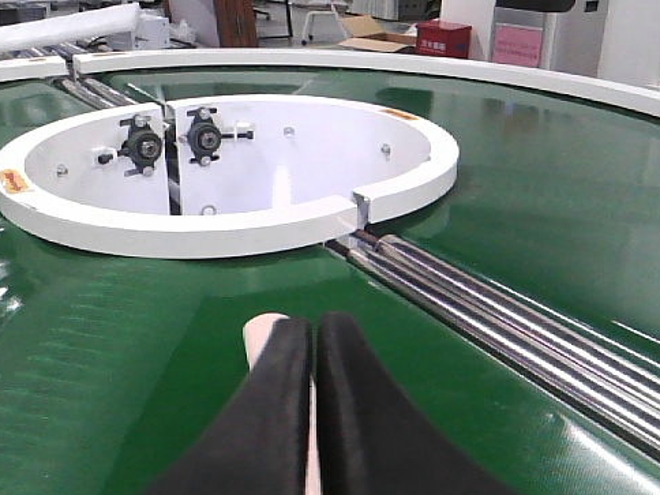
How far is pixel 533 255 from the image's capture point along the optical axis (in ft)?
2.42

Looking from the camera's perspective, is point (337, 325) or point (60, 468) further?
point (60, 468)

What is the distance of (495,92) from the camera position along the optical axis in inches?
57.80

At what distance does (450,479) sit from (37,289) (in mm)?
636

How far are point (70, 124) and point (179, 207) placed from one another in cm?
26.6

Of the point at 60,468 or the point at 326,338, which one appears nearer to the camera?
the point at 326,338

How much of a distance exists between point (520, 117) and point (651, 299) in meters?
0.68

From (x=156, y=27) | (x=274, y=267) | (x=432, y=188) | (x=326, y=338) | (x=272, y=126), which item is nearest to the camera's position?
(x=326, y=338)

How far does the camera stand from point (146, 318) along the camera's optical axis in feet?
1.96

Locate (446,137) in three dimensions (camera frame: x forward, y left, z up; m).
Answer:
(0.992, -0.172, 0.164)

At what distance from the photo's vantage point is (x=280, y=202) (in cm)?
123.2

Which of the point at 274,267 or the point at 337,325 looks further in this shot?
the point at 274,267

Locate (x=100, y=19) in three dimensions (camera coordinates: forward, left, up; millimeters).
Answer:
(1922, 675, 669)

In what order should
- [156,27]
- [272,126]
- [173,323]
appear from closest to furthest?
[173,323] → [272,126] → [156,27]

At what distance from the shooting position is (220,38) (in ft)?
6.93

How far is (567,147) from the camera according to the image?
1102 mm

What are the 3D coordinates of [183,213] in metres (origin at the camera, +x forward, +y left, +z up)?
(1.226, 0.269, 0.063)

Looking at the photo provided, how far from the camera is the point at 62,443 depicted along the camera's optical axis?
457mm

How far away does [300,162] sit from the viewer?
122.1cm

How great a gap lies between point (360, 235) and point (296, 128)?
19.80 inches

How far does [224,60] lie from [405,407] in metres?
1.71

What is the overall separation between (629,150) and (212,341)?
2.664 ft

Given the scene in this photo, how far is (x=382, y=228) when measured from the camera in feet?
2.59
